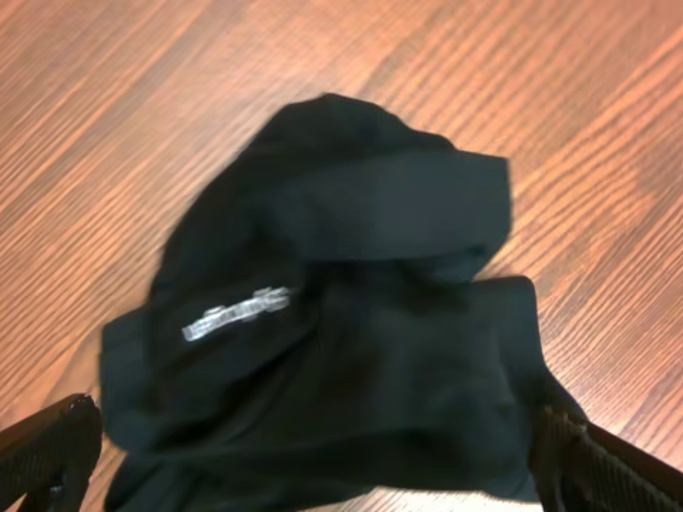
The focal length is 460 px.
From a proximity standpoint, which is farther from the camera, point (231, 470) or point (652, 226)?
point (652, 226)

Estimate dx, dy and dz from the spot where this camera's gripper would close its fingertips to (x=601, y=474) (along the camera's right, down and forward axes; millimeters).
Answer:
(47, 1, -20)

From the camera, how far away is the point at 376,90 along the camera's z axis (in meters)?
0.296

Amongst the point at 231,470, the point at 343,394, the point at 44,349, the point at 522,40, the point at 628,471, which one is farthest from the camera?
the point at 522,40

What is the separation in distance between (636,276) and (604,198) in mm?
57

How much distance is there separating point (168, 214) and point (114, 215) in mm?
34

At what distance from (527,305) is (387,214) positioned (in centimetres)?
12.8

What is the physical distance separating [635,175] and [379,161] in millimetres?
200

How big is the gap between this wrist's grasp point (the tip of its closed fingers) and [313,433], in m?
0.129

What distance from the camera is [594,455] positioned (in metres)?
0.076

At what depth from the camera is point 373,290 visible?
0.752ft

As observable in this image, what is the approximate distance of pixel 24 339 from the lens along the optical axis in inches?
11.09

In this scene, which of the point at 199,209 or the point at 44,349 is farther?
the point at 44,349

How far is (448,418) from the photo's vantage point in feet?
0.754

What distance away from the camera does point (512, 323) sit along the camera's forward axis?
0.940 ft

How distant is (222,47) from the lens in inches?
11.32

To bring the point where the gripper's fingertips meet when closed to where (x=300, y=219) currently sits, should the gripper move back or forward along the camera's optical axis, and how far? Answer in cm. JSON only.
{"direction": "forward", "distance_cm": 11.7}

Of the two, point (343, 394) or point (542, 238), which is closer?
point (343, 394)

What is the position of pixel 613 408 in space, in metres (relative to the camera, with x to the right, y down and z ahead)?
(0.182, 0.103, 0.316)

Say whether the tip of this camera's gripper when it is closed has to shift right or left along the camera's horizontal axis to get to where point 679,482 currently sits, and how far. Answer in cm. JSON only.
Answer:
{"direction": "right", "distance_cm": 5.2}

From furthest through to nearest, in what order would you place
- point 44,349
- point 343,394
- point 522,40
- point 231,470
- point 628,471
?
point 522,40
point 44,349
point 231,470
point 343,394
point 628,471

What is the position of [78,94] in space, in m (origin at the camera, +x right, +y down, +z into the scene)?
(-0.165, -0.101, 0.281)

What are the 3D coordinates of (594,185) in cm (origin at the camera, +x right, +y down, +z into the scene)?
(16.5, -4.6, 31.0)

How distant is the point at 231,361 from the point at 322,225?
0.075 metres

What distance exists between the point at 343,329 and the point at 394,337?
0.026 meters

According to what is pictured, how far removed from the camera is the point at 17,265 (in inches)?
11.03

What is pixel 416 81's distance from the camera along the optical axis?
298 mm
